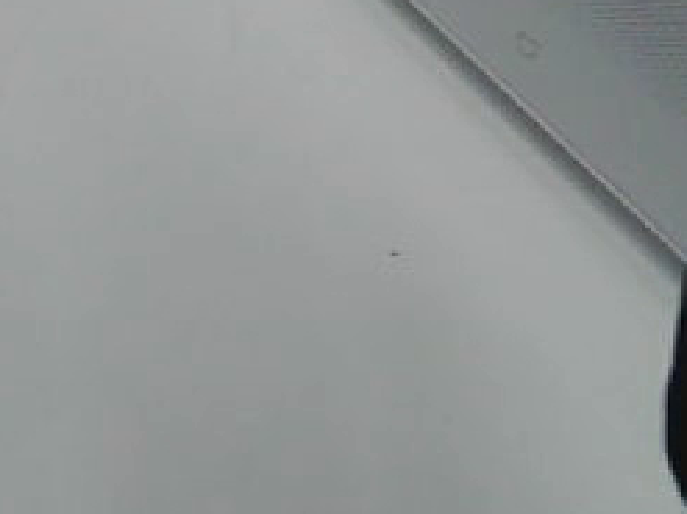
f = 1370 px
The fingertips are 22.9 centimetres off the table.
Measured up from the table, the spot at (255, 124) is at 0.0 centimetres.
